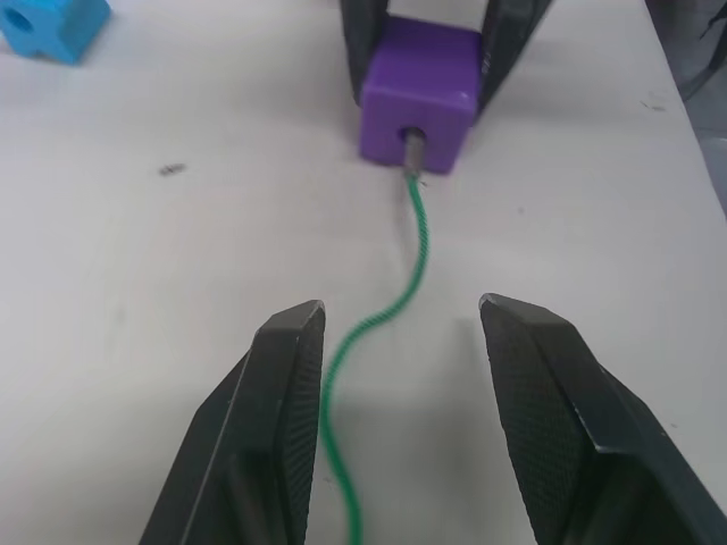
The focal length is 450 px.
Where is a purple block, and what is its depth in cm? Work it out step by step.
Position in the image: (423, 80)
Edges: (364, 85), (476, 104)
Apparent size = sqrt((476 - 364)**2 + (104 - 85)**2) = 114 px
True size ~ 2.9 cm
Depth = focal length * true size / apparent size = 450 * 2.9 / 114 = 11.4 cm
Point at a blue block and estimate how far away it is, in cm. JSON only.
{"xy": [57, 28], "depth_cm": 13.9}
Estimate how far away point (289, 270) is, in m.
0.12
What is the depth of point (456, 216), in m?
0.13
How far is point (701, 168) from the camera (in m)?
0.14
